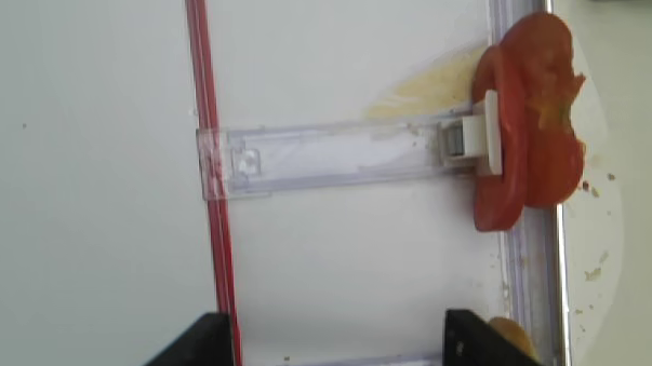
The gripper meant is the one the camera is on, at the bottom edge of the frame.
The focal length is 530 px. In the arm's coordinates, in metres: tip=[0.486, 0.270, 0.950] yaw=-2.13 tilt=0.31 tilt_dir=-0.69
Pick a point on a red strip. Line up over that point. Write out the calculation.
Red strip: at (222, 263)
Spot straight below the gripper: (320, 254)
Error right in the image ≈ -0.056 m
Error up in the image ≈ -0.004 m
Image right, in the arm's axes = (cos(yaw), sin(yaw)) = (cos(-2.13), sin(-2.13)) = (-0.531, -0.848)
Image up, in the arm's axes = (-sin(yaw), cos(yaw)) = (0.848, -0.531)
Move = error right · image right + error up · image up = -0.056 · (-0.531, -0.848) + (-0.004) · (0.848, -0.531) = (0.026, 0.050) m
New position = tip + move = (0.486, 0.270) + (0.026, 0.050) = (0.512, 0.320) m
Length of the move = √(0.026² + 0.050²) = 0.056 m
Already lined up (within 0.02 m)? 0.056 ≥ 0.02, so no
